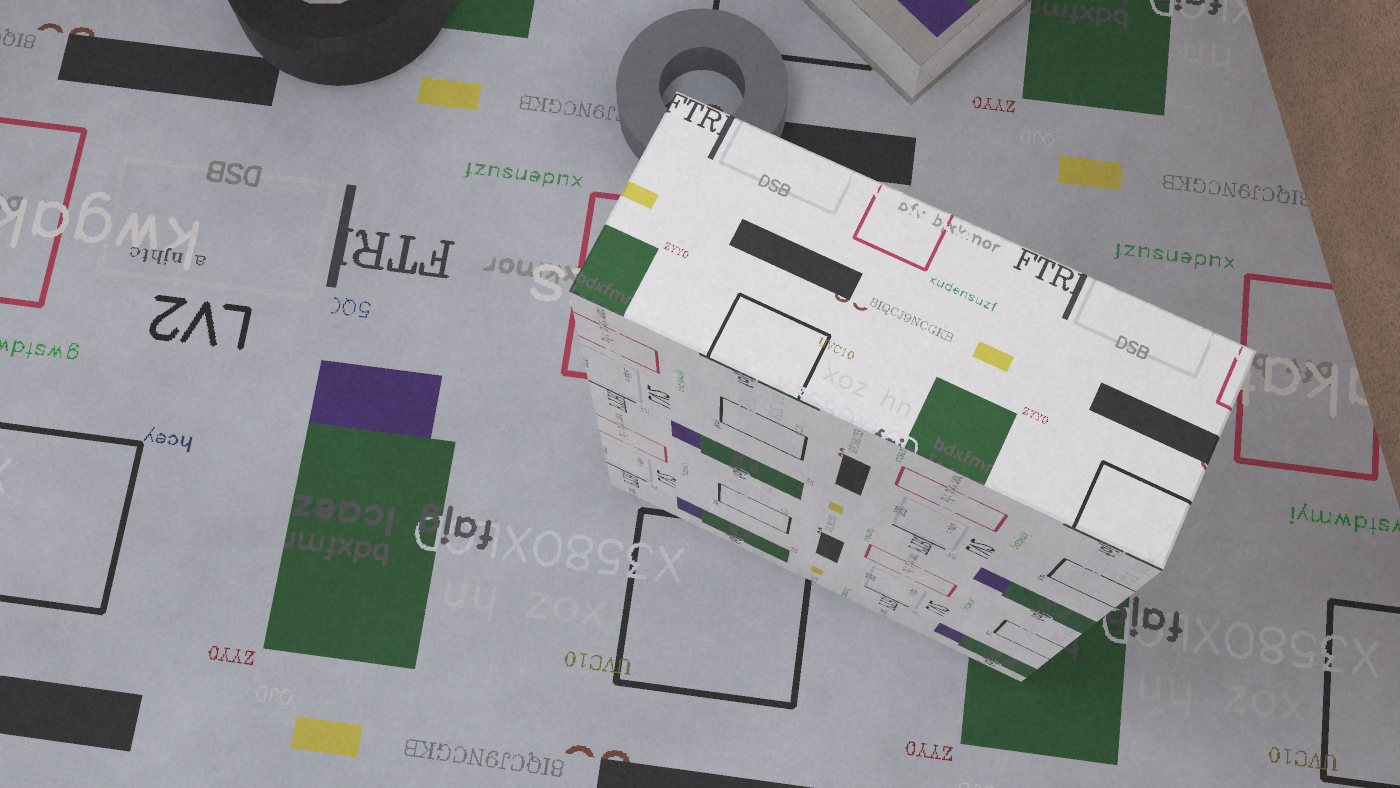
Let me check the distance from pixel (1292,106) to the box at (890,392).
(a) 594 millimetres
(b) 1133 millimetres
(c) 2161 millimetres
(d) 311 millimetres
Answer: (d) 311 millimetres
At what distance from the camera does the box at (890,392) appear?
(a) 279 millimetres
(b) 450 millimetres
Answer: (b) 450 millimetres
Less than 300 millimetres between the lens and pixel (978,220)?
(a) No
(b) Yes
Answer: (a) No
